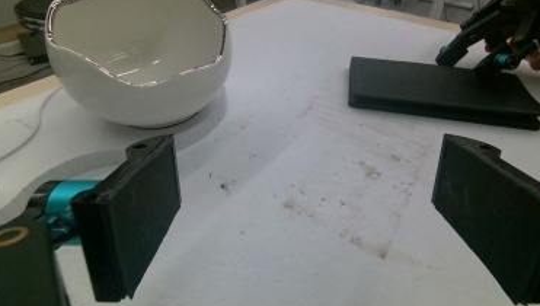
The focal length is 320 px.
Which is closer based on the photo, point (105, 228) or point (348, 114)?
point (105, 228)

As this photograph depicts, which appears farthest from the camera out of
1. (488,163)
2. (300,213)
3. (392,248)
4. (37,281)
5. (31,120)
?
(31,120)

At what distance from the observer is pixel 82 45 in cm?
25.5

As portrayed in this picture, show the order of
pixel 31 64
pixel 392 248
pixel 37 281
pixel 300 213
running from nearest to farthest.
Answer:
pixel 37 281 < pixel 392 248 < pixel 300 213 < pixel 31 64

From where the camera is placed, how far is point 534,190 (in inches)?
2.53

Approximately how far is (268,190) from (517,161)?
0.220 metres

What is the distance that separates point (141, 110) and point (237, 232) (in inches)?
4.41

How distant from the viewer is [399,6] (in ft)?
8.711

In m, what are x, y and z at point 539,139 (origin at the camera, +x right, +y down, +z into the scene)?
(0.258, -0.013, 0.293)

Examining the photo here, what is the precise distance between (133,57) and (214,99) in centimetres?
8.3

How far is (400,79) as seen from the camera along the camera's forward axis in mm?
339

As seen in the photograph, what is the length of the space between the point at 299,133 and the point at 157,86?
0.426 feet

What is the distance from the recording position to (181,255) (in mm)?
194

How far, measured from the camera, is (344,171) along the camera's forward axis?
10.00 inches

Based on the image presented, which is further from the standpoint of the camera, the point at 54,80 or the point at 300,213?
the point at 54,80

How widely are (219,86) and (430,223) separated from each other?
0.191m

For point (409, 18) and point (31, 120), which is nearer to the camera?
point (31, 120)

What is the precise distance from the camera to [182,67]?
11.92 inches

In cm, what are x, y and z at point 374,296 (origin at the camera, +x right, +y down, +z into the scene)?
(5.9, 8.0, 17.6)

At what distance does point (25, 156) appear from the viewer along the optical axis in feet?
0.794

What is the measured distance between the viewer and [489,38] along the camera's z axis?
37.3 cm

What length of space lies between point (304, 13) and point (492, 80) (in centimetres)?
33.9

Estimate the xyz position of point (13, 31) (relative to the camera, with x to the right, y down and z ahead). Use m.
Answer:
(-1.506, -0.716, 1.872)
